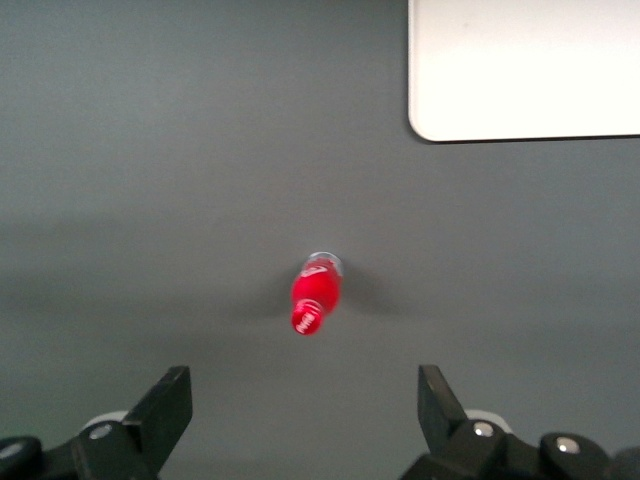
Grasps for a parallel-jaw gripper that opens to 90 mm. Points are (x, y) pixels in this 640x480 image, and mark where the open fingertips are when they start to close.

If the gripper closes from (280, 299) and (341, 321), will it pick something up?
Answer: Yes

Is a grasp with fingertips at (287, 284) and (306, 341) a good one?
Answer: Yes

